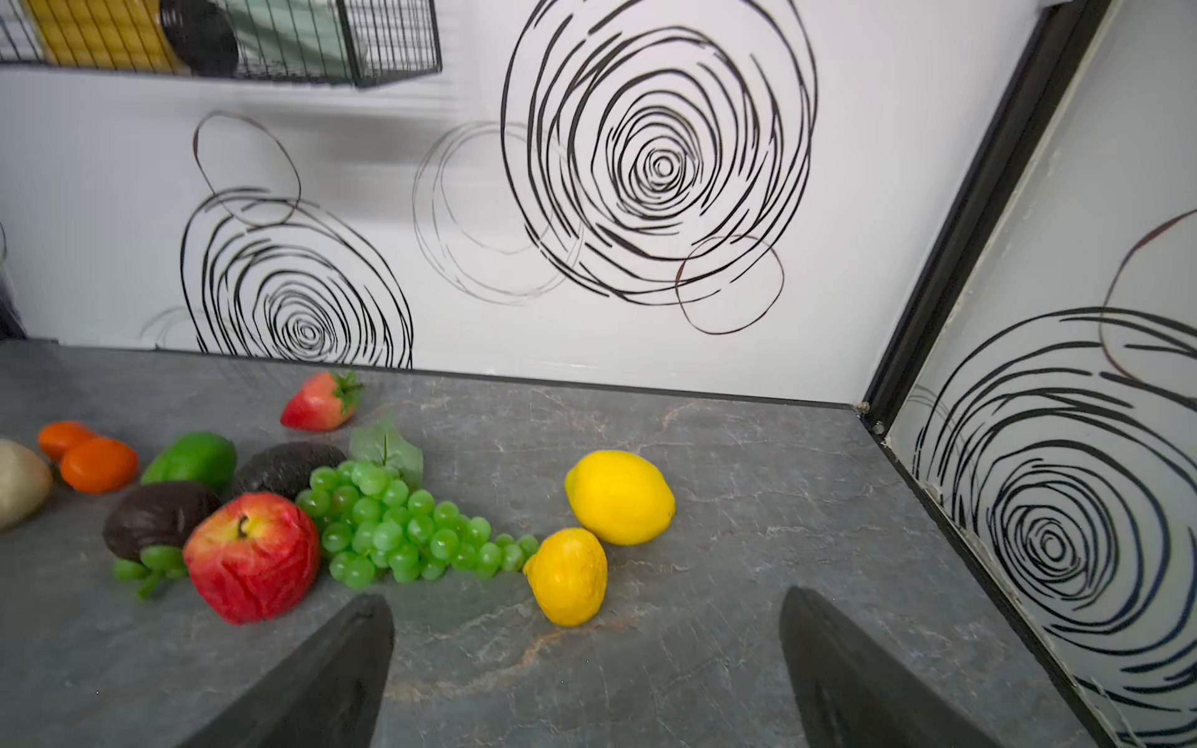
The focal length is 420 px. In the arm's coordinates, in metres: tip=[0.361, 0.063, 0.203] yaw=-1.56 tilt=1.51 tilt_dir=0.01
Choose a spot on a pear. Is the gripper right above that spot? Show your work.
Pear: pixel (568, 576)
Going straight down, the gripper lands: below the image
Gap right in the image ≈ -0.002 m
Gap up in the image ≈ 0.113 m
Image right, in the arm's axes = (cos(yaw), sin(yaw)) = (cos(-1.56), sin(-1.56)) = (0.011, -1.000)
Image up, in the arm's axes = (-sin(yaw), cos(yaw)) = (1.000, 0.011)
Move = gap right * image right + gap up * image up = -0.002 * (0.011, -1.000) + 0.113 * (1.000, 0.011) = (0.113, 0.003) m
Target = tip + move = (0.361, 0.063) + (0.113, 0.003) = (0.474, 0.066) m
Length of the move = sqrt(0.113^2 + 0.003^2) = 0.113 m
Lined up (within 0.02 m)? 0.113 >= 0.02, so no
